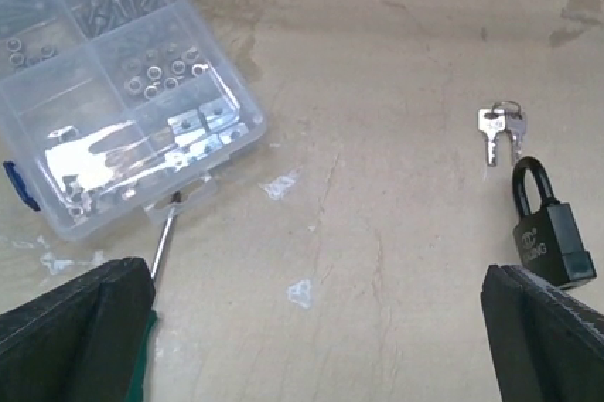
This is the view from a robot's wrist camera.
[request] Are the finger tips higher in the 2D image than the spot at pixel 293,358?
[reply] Yes.
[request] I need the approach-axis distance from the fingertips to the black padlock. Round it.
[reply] Something like 12 cm.
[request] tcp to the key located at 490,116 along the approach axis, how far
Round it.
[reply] Around 24 cm forward.
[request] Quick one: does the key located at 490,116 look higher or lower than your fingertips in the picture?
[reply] In the picture, the key located at 490,116 appears higher than the fingertips.
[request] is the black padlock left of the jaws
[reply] no
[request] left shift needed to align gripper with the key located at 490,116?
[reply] no
